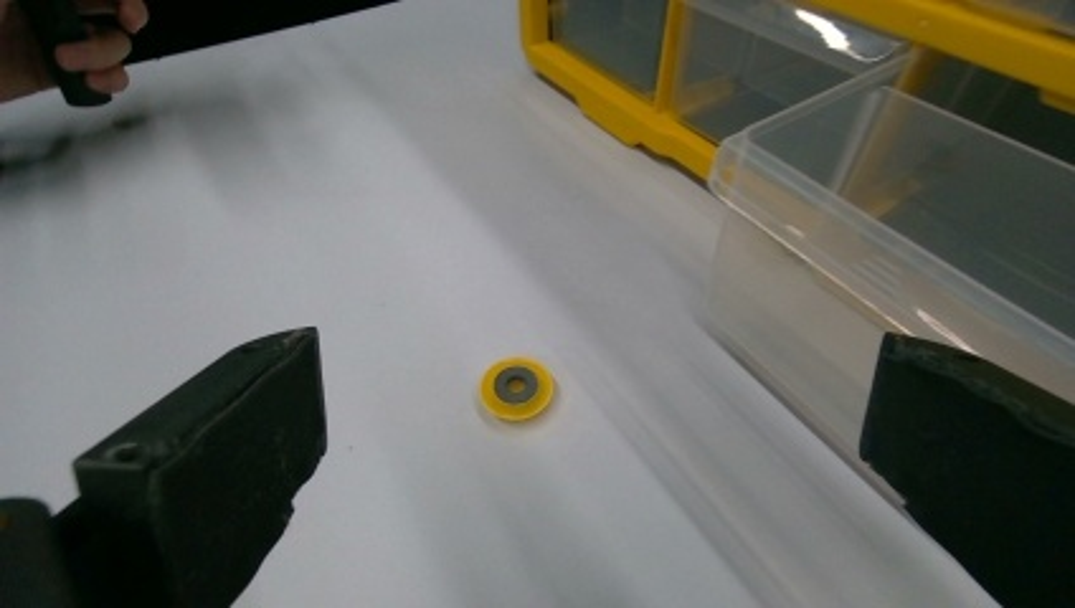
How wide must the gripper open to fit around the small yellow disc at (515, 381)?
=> Around 3 centimeters
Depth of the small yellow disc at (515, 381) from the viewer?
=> Around 23 centimeters
